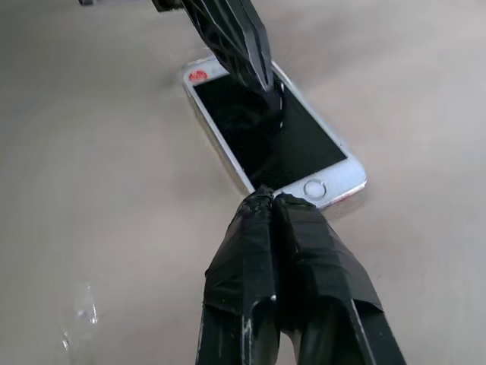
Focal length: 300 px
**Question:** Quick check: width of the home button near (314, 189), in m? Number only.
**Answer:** 0.010

